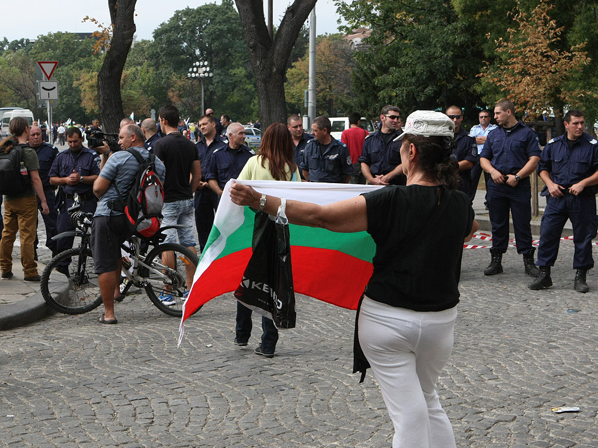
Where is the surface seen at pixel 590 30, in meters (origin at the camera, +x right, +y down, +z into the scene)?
(8.42, -5.60, 21.98)

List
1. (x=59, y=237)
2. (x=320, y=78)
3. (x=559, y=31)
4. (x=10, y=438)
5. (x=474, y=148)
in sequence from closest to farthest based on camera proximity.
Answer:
1. (x=10, y=438)
2. (x=59, y=237)
3. (x=474, y=148)
4. (x=559, y=31)
5. (x=320, y=78)

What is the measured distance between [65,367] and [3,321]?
5.72 ft

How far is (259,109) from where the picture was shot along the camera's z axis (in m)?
15.1

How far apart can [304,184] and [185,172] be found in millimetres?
5118

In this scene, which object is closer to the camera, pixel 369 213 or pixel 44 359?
pixel 369 213

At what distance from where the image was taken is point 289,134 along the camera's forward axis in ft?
20.5

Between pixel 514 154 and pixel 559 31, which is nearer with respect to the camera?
pixel 514 154

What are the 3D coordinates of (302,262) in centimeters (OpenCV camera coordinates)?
(2, 21, 411)

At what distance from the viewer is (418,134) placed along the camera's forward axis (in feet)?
10.3

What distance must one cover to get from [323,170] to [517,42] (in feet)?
48.1

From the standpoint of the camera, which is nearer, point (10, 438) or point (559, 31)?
point (10, 438)

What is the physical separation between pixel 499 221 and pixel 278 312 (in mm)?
6606

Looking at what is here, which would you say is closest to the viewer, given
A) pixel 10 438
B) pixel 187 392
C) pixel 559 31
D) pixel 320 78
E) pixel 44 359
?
pixel 10 438

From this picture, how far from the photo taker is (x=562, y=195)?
28.6 feet

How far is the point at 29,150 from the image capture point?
29.8 feet

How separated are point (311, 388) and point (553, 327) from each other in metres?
2.83

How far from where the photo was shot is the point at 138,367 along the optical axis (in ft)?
19.0

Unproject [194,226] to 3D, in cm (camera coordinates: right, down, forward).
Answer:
(-203, 5, 1484)

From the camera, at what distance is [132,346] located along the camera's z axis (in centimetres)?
649

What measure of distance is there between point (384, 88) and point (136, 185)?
109 feet

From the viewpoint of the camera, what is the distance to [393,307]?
3.10 meters

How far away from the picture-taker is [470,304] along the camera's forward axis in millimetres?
7961
